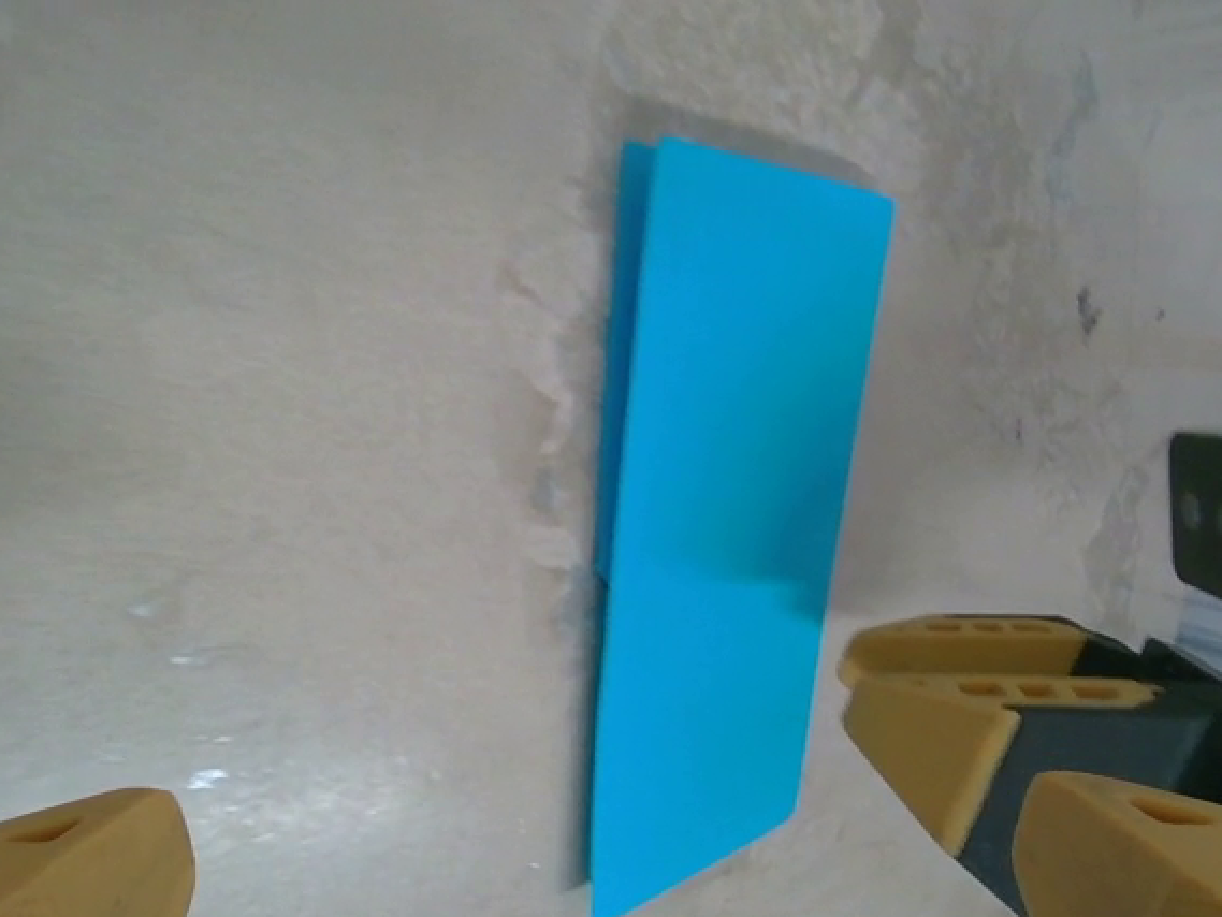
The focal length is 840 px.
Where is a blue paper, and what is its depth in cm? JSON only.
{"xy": [750, 280], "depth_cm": 20.9}
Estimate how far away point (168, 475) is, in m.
0.14
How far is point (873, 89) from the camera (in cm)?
24.0
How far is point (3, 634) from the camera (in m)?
0.13
